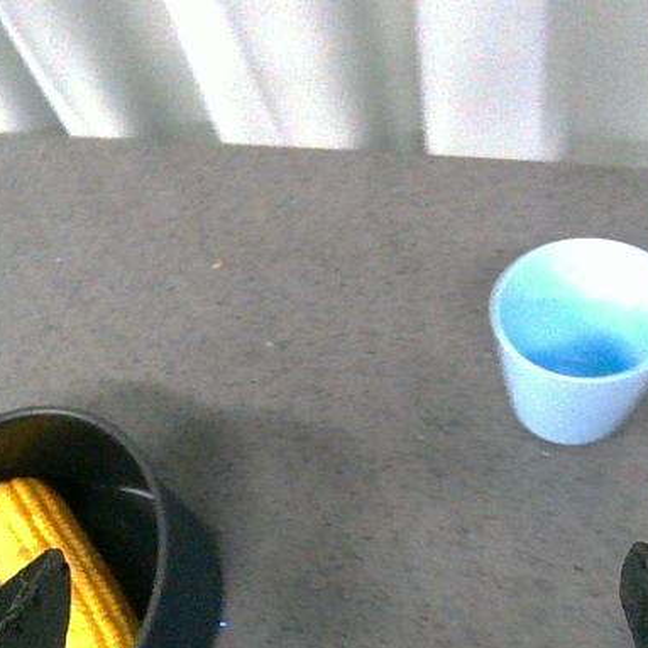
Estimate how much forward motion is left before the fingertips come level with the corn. approx. 20.3 cm
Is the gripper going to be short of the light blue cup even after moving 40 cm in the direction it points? no
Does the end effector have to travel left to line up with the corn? yes
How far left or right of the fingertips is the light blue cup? 13.7 cm right
